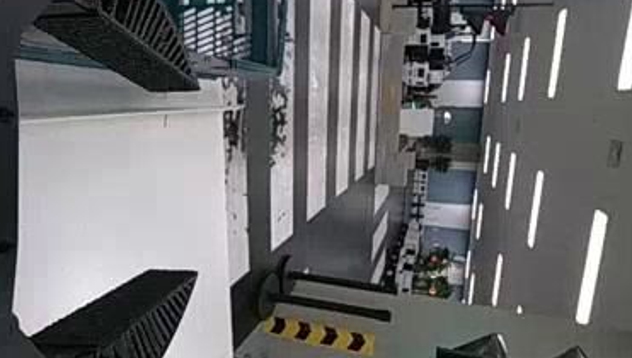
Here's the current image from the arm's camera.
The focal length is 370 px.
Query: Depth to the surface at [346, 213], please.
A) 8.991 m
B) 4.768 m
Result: B) 4.768 m
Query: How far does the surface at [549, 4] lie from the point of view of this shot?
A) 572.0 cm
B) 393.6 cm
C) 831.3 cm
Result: A) 572.0 cm
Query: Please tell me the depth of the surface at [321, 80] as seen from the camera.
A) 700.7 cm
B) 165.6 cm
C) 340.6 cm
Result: C) 340.6 cm
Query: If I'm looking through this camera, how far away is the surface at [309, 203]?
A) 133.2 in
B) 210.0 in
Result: A) 133.2 in
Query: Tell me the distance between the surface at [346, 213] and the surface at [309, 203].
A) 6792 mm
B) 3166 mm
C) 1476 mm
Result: C) 1476 mm
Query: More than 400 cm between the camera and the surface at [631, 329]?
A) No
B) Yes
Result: A) No
